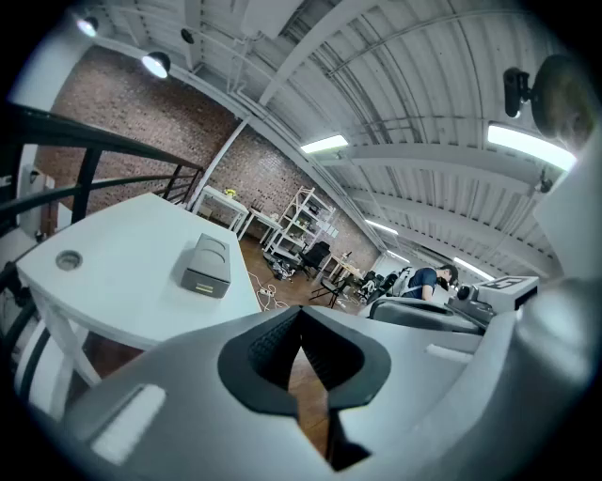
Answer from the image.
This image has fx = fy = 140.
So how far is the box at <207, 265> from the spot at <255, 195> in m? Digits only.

3.13

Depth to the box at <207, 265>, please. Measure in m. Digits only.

0.33

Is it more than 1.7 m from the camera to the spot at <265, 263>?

yes

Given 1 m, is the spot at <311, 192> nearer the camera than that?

no

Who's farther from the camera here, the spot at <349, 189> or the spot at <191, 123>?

spot at <349, 189>

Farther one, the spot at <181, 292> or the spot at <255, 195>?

spot at <255, 195>

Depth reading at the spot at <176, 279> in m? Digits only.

0.29

